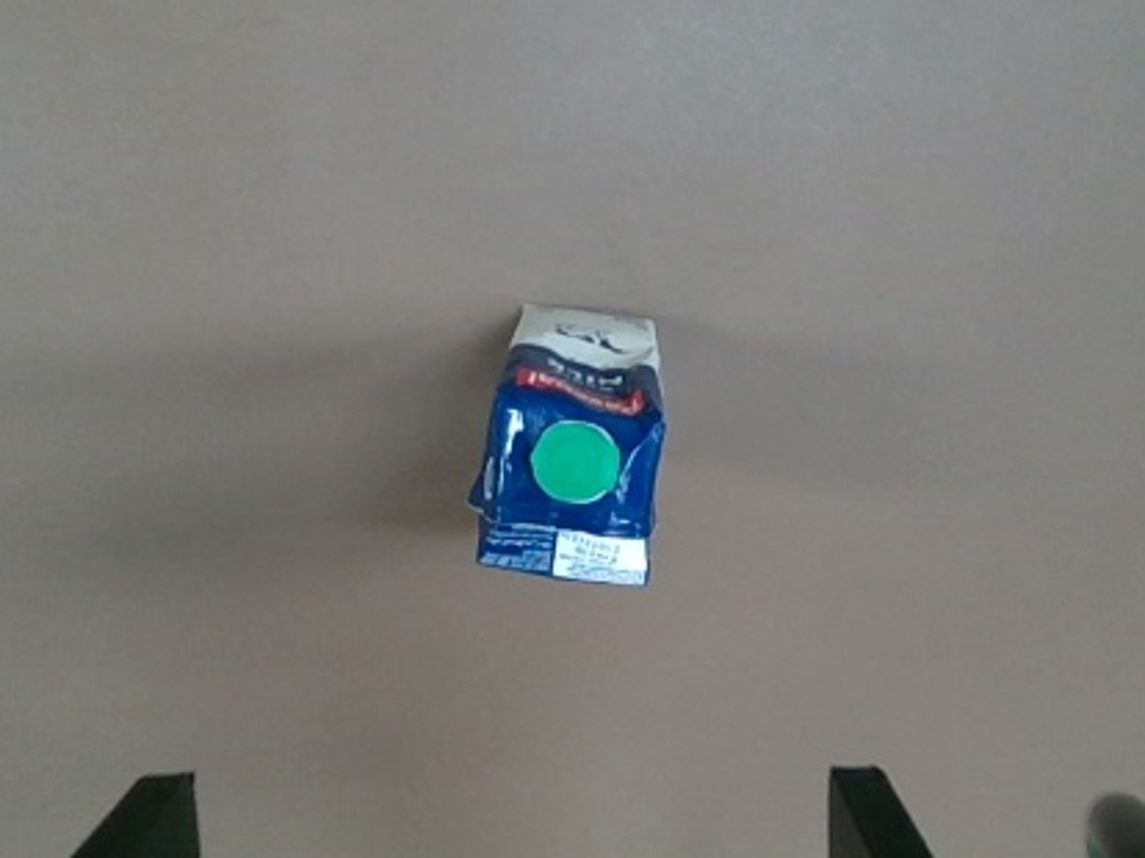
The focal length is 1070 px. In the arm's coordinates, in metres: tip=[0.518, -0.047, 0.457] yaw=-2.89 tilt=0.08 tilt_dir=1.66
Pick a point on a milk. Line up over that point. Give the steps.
Milk: at (571, 446)
Going straight down, the gripper lands at: (559, 415)
Gap right in the image ≈ 0.006 m
Gap up in the image ≈ -0.011 m
Image right, in the arm's axes = (cos(yaw), sin(yaw)) = (cos(-2.89), sin(-2.89)) = (-0.969, -0.249)
Image up, in the arm's axes = (-sin(yaw), cos(yaw)) = (0.249, -0.969)
Move = gap right × image right + gap up × image up = 0.006 × (-0.969, -0.249) + (-0.011) × (0.249, -0.969) = (-0.009, 0.009) m
Goal = tip + move = (0.518, -0.047) + (-0.009, 0.009) = (0.509, -0.038) m
Length of the move = √((-0.009)² + 0.009²) = 0.013 m
Lined up already (within 0.02 m)? 0.013 < 0.02, so yes
